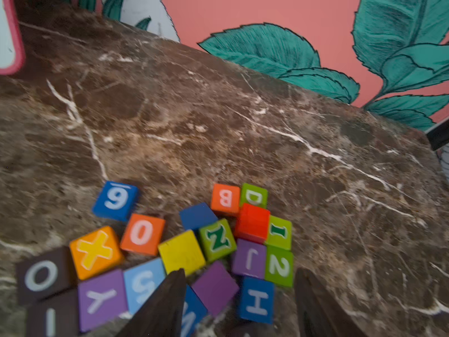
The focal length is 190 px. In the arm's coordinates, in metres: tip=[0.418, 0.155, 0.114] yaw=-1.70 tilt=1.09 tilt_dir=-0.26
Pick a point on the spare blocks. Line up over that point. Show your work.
Spare blocks: pixel (144, 232)
Where the gripper would land: (213, 294)
Gap right in the picture ≈ -0.066 m
Gap up in the picture ≈ 0.042 m
Picture right, in the arm's axes = (cos(yaw), sin(yaw)) = (cos(-1.70), sin(-1.70)) = (-0.129, -0.992)
Picture up, in the arm's axes = (-sin(yaw), cos(yaw)) = (0.992, -0.129)
Move = gap right · picture right + gap up · picture up = -0.066 · (-0.129, -0.992) + 0.042 · (0.992, -0.129) = (0.050, 0.060) m
Goal = tip + move = (0.418, 0.155) + (0.050, 0.060) = (0.468, 0.215) m
Distance to move = √(0.050² + 0.060²) = 0.078 m
Lined up already (within 0.02 m)? 0.078 ≥ 0.02, so no
